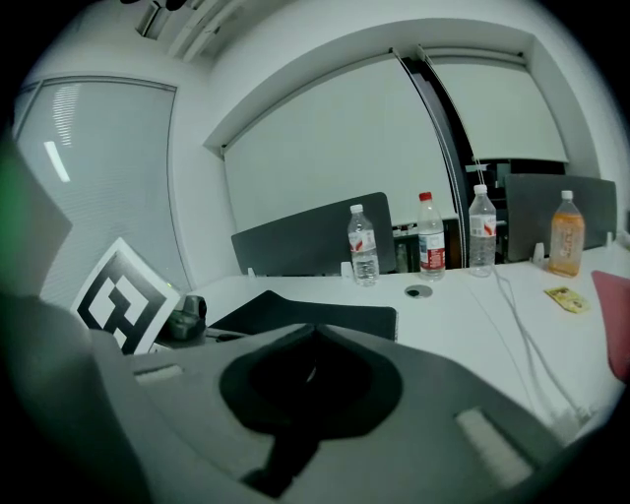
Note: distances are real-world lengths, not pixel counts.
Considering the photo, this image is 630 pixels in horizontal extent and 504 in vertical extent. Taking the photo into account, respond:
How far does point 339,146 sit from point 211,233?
3.167 feet

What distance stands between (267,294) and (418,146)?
79.2 cm

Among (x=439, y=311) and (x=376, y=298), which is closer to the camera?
(x=439, y=311)

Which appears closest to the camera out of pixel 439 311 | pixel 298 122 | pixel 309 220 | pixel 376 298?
pixel 439 311

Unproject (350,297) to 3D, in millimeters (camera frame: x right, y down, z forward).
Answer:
(94, 122, 372)

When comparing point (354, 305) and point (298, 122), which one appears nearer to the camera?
point (354, 305)

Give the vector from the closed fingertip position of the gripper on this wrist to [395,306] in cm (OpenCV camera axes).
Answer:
(17.9, 6.6, 17.9)

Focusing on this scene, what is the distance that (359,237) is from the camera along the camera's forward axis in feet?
1.238

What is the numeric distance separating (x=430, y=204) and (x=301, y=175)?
1.959 feet

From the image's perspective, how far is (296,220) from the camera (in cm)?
54.4

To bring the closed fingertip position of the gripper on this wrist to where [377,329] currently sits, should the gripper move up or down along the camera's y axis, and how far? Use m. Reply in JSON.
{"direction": "down", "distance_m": 0.087}

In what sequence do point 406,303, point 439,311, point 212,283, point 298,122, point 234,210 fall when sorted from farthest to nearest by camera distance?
point 234,210, point 212,283, point 298,122, point 406,303, point 439,311

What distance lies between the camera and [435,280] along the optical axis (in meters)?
0.321

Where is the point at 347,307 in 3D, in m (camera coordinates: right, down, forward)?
(0.076, 0.130, 0.326)

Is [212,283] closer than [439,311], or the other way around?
[439,311]

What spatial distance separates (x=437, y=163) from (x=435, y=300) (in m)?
0.522

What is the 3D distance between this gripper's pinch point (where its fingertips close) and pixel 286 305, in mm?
311

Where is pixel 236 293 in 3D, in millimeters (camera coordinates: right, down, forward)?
(-326, 179, 566)

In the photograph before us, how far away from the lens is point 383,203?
39.0cm

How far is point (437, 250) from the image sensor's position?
30.4 cm

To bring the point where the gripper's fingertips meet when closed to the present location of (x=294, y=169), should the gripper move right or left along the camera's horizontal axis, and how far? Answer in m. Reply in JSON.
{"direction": "left", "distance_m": 0.098}

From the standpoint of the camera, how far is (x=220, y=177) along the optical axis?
38.53 inches

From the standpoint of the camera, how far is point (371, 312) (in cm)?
28.6

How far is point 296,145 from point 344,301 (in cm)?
76.5

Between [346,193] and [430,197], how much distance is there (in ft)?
1.249

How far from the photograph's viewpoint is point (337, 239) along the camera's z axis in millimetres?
488

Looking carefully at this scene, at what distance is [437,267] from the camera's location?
1.022 ft
